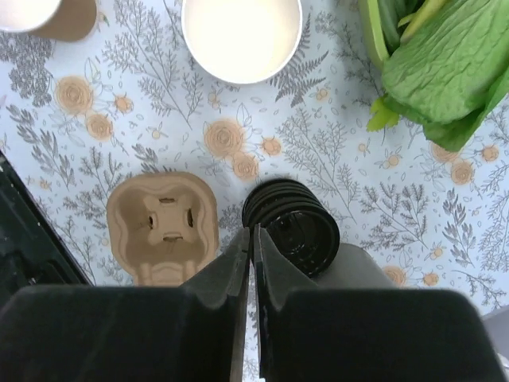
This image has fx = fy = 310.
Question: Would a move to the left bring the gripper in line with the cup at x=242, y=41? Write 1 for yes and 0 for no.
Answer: 1

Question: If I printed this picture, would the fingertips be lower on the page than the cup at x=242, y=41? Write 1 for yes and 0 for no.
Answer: 1.

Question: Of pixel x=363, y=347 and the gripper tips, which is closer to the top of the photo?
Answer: The gripper tips.

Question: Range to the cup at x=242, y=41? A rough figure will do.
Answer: Roughly 12 inches.

